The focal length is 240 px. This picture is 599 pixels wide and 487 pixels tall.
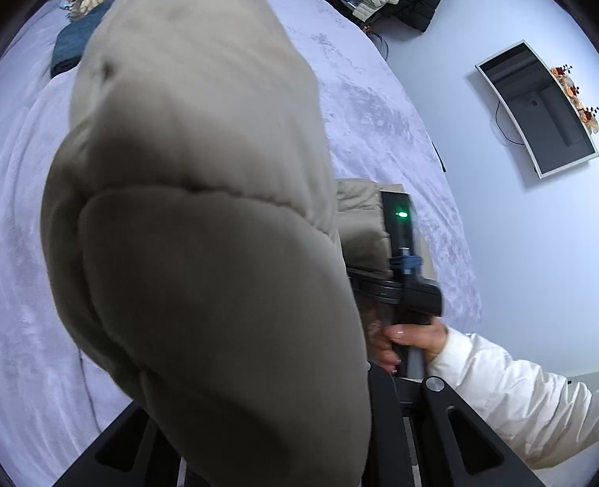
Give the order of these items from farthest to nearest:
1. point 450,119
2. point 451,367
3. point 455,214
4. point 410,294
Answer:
point 450,119
point 455,214
point 451,367
point 410,294

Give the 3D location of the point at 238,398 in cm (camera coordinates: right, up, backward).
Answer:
(-1.3, -3.2, -4.1)

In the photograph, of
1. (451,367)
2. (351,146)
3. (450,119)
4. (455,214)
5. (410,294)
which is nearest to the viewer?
(410,294)

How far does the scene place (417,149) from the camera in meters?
0.598

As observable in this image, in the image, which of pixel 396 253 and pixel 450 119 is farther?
pixel 450 119

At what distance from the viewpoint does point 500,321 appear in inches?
40.97

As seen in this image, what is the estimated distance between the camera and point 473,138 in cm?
104.2

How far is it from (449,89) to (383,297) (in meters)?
1.613

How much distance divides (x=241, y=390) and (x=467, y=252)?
2.425 ft

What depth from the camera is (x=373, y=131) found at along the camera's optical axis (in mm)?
538

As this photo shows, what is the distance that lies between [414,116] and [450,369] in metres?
0.739

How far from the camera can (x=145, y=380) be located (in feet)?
0.137

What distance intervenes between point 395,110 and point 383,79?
0.177 metres

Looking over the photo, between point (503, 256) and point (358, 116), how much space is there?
117.7 cm

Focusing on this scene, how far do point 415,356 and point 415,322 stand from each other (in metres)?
0.040

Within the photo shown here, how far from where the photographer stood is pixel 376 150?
51.8cm

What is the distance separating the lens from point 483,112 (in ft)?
3.053

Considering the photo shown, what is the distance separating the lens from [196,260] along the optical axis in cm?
4.2

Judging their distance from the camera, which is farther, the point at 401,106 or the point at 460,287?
the point at 401,106

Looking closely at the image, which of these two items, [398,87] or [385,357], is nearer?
[385,357]

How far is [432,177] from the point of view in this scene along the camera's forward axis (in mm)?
599

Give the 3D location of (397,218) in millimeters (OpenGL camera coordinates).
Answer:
(88, 23, -204)

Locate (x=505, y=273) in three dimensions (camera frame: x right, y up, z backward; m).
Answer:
(1.182, -0.151, -1.003)
